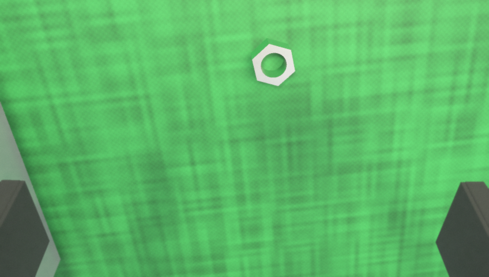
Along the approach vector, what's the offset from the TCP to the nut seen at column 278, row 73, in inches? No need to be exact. 4 inches
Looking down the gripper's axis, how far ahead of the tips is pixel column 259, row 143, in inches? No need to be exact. 4 inches
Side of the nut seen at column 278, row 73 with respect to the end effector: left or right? Right
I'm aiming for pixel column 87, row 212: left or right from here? Left
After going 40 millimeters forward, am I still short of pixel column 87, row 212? Yes
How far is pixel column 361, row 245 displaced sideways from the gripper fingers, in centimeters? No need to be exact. Right 6 centimeters
